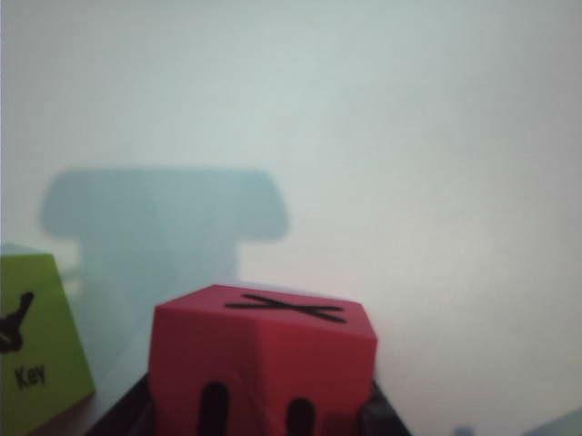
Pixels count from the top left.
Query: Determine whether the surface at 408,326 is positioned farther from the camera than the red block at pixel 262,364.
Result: Yes.
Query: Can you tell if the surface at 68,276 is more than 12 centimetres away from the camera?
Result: Yes.
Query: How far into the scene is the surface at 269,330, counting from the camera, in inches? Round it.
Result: 3 inches or so.
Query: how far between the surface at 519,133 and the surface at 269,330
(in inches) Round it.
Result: My estimate is 4 inches.
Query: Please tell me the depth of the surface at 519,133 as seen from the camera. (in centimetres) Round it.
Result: The camera is 14 centimetres from the surface at 519,133.
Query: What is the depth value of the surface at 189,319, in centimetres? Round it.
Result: Close to 8 centimetres.
